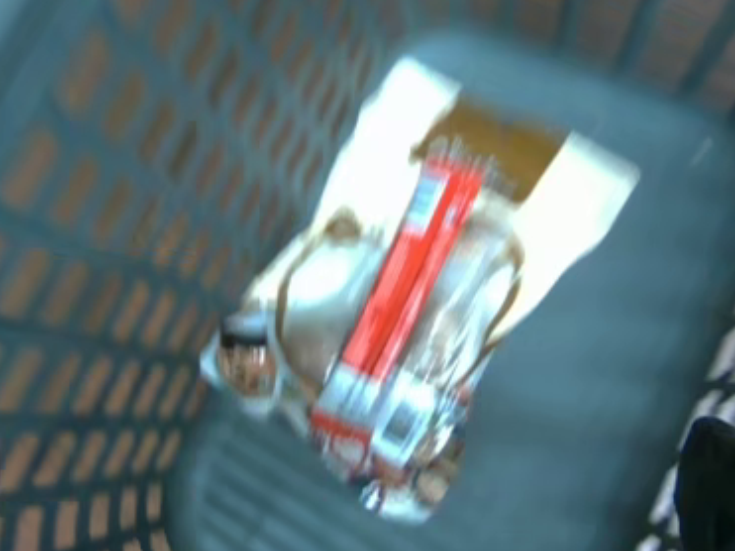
### Is the barcode at (x=430, y=187) still farther away than 37 centimeters along the line the tool tip is pointing? Yes or no?
no

### left or right to line up w/ the barcode at (x=430, y=187)?
right

